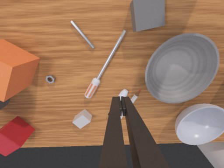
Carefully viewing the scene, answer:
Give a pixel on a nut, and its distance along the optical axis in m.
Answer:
[49,80], 0.190 m

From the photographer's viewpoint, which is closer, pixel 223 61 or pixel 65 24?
pixel 65 24

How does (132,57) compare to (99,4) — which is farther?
(132,57)

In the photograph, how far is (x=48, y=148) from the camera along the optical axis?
4.795 feet

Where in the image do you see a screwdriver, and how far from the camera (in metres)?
[96,80], 0.183 metres

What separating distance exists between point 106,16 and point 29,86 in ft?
0.576

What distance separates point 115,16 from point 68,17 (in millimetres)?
66

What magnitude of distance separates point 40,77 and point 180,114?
0.259 metres

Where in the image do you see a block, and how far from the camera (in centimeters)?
[147,14], 13.7 centimeters

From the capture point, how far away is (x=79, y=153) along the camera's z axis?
1.505 metres

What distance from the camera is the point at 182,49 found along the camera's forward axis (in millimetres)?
172

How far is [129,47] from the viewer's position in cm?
17.4

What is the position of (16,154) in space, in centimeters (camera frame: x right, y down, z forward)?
(-128.8, 95.8, 150.0)

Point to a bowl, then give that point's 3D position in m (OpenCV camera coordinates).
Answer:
[182,68], at (0.117, -0.027, 0.185)

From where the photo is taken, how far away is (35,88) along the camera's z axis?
200 mm

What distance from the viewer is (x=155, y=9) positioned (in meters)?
0.135

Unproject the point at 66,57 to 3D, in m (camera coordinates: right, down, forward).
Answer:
(-0.074, -0.042, 0.179)

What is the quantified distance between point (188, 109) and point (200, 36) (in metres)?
0.121

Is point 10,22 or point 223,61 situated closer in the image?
point 10,22

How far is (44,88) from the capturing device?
20.0cm

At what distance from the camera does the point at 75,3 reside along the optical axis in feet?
0.493
